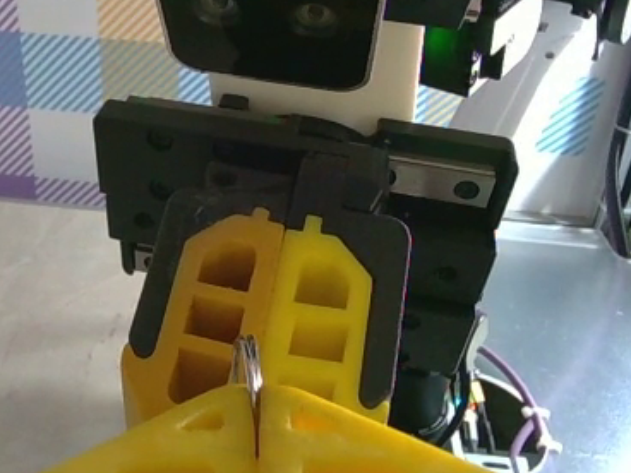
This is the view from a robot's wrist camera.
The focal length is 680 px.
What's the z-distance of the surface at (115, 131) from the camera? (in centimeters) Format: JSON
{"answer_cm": 15.2}

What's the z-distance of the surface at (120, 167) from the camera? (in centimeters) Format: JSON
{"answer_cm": 15.9}

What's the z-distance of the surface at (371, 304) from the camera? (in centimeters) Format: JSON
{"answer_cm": 13.2}

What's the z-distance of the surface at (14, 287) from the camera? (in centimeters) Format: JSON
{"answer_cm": 57.8}

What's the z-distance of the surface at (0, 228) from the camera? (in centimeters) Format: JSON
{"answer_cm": 64.9}

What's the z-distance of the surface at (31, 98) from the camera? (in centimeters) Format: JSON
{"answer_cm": 71.9}

